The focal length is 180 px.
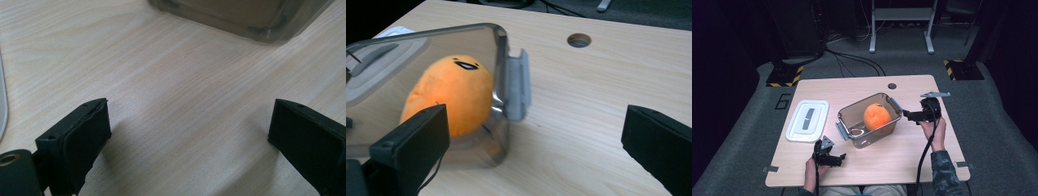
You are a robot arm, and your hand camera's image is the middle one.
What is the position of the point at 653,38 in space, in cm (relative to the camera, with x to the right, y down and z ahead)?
(26.7, -11.6, 34.7)

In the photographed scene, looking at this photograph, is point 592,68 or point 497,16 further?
point 497,16

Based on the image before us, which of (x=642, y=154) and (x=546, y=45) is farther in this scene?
(x=546, y=45)

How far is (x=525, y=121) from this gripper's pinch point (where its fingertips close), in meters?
0.174

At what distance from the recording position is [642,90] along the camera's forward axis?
11.16 inches

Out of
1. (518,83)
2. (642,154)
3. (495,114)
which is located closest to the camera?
(642,154)

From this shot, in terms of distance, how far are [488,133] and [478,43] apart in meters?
0.146

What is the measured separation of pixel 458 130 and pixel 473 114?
2.3 centimetres

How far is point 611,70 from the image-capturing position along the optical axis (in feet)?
1.038

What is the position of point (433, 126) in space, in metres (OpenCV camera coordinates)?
(-0.034, 0.011, 0.071)

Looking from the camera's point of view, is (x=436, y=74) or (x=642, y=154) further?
(x=436, y=74)

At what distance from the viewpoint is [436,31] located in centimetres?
23.6

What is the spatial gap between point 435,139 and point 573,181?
204 mm

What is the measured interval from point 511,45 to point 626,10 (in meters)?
1.542

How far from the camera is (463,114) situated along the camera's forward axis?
7.48 inches

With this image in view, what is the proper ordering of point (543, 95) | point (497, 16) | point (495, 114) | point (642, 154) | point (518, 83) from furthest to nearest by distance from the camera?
point (497, 16) → point (543, 95) → point (518, 83) → point (495, 114) → point (642, 154)

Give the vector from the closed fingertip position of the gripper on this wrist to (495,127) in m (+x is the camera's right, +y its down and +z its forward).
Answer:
(-0.028, 0.018, 0.033)

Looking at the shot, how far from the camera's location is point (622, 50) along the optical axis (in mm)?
340

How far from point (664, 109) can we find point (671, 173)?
25.4cm

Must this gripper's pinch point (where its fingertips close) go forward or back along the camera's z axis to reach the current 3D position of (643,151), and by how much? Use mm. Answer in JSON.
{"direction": "back", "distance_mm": 38}

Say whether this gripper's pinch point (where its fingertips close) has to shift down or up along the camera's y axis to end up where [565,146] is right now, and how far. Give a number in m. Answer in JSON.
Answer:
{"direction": "down", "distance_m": 0.062}

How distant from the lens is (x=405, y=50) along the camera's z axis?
258 mm

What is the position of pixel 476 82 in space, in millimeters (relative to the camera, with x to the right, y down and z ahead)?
(-48, -17, 202)

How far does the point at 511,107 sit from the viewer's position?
171 mm

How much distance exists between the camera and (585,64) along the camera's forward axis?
33.5 centimetres

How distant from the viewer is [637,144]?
76mm
